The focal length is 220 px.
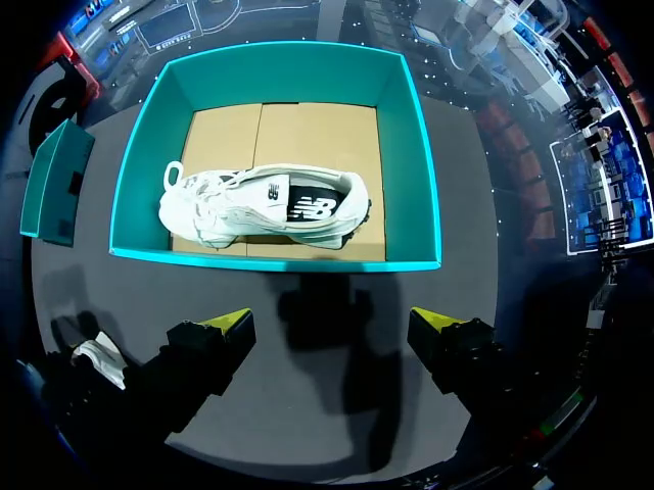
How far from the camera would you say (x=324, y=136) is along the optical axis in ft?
1.101

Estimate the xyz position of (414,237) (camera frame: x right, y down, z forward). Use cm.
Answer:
(9.6, 0.2, 24.0)

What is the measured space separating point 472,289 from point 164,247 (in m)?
0.555

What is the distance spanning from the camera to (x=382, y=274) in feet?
1.076

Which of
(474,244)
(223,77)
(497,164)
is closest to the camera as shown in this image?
(223,77)

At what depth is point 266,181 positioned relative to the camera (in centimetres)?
22.4

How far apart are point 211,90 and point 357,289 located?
41.7cm

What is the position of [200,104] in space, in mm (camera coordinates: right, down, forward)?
(-246, -246, 297)

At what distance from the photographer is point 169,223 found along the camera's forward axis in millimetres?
236

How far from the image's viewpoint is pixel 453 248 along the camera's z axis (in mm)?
351

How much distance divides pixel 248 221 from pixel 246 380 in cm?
27.2

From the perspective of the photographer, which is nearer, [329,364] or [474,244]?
[329,364]

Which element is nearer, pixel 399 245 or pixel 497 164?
pixel 399 245

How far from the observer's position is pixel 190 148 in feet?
0.998

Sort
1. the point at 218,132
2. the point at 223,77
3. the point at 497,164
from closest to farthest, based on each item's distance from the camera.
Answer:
1. the point at 223,77
2. the point at 218,132
3. the point at 497,164

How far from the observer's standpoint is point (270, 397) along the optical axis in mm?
279

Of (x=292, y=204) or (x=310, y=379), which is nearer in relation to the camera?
(x=292, y=204)

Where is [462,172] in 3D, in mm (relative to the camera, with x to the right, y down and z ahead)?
(269, -131, 376)

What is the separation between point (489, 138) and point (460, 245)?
1.058 ft

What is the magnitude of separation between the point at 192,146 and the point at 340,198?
0.284m

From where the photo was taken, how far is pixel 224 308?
291 mm

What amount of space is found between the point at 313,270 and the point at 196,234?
0.172 meters

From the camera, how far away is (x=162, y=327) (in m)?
0.269
